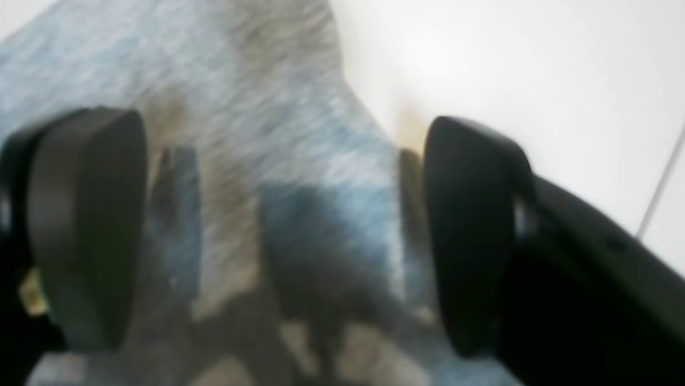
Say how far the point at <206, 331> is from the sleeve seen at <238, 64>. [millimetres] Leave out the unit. 80
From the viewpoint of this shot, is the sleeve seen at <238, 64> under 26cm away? yes
